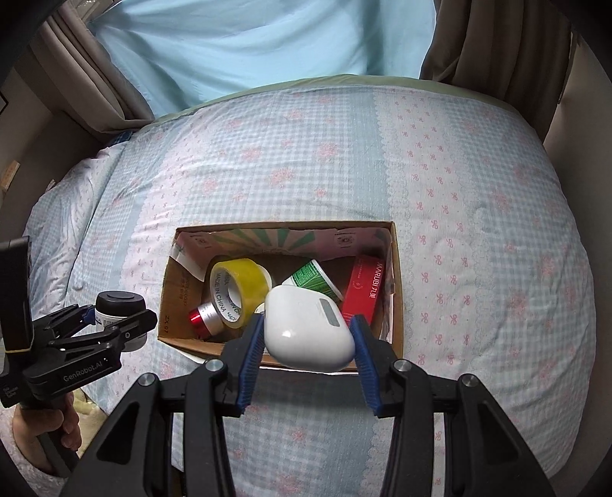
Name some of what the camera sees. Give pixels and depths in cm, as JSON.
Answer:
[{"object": "white earbud case", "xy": [306, 329], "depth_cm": 9.8}, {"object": "red-and-silver can", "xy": [205, 316], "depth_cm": 31.6}]

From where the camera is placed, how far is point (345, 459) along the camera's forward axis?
250 mm

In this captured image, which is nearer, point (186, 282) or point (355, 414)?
point (355, 414)

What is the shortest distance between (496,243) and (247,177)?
1.624 feet

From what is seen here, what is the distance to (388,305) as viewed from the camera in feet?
0.909

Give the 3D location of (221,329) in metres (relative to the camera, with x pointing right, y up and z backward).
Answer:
(-0.128, -0.102, -0.326)

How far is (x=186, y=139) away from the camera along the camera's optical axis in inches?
22.55

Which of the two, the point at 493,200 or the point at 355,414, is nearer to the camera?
the point at 355,414

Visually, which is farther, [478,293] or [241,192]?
[241,192]

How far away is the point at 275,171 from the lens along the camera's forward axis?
44.4 cm

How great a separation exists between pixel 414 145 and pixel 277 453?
23.94 inches

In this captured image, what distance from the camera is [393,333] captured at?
9.27 inches

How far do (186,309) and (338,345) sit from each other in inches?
12.43

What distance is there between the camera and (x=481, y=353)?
26.4 centimetres

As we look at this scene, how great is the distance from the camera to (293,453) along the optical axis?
26.8 cm

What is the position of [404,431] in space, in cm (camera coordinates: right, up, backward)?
(2.5, -4.4, -4.5)

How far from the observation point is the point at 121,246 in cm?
49.4

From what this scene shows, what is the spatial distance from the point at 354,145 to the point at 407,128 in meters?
0.134
